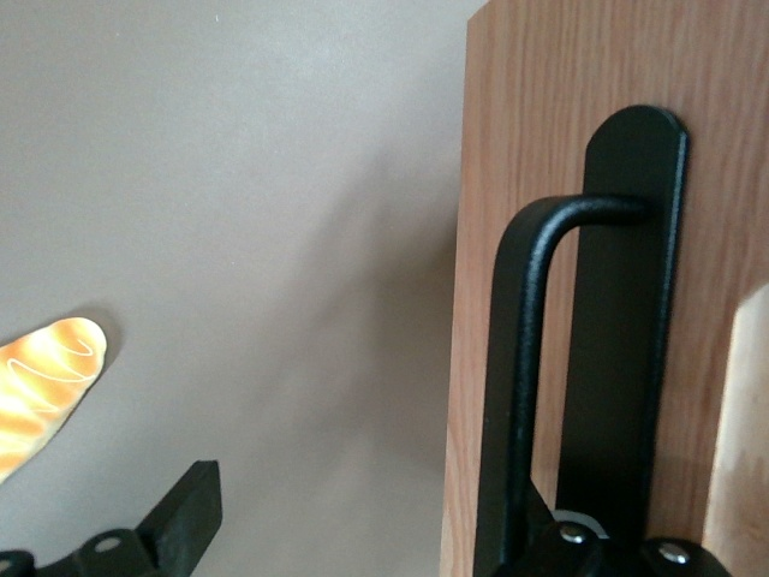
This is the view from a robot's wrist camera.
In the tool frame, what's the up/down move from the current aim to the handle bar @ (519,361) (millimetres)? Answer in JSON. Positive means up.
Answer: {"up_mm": 49}
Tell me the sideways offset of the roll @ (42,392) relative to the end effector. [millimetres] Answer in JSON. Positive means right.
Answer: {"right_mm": -198}
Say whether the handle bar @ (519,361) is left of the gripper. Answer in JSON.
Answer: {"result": false}
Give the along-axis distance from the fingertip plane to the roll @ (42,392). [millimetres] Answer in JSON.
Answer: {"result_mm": 117}
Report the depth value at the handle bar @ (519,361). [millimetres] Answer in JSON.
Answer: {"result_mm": 98}
